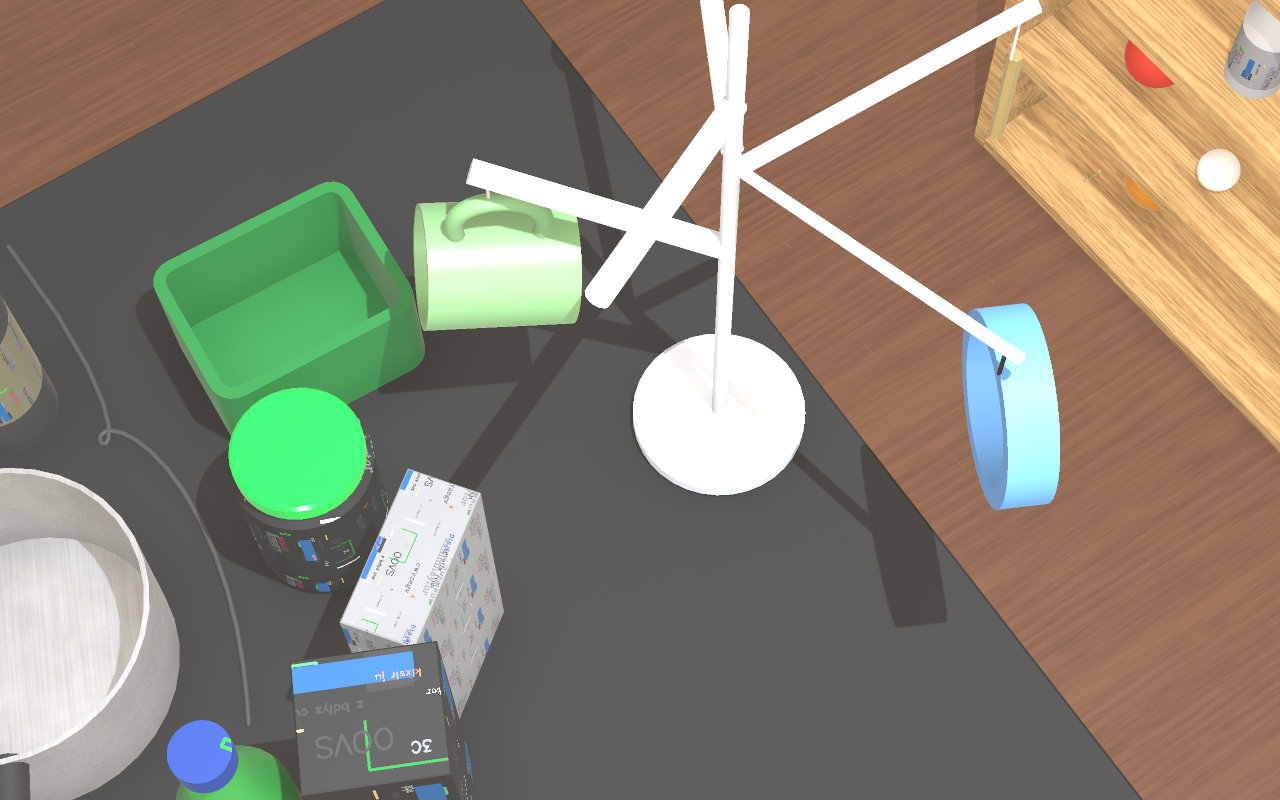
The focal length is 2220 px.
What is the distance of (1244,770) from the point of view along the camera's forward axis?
7.226ft

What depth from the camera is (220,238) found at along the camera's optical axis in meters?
1.313

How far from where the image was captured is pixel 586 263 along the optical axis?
138.7 centimetres

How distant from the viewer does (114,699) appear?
117.5cm

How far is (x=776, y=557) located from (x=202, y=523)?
34.0 cm

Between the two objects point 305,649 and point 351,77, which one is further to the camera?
point 351,77

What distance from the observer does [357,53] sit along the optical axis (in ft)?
4.774

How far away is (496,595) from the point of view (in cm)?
125.2

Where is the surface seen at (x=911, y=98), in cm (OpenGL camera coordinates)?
(31.1, 34.5, -253.9)

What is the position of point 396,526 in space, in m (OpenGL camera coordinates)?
(-0.123, -0.064, -1.119)

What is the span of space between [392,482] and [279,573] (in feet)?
0.293

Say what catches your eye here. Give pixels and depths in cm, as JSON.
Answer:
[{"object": "jar", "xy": [308, 487], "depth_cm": 119.1}, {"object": "bin", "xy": [293, 305], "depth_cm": 137.3}]

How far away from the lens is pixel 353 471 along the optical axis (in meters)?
1.195

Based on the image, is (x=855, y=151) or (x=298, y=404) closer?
(x=298, y=404)

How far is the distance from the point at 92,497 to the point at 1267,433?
148.2cm

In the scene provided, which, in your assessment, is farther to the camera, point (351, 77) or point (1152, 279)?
point (1152, 279)

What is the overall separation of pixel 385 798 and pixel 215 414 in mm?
360

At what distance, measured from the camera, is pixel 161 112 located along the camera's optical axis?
2542 millimetres
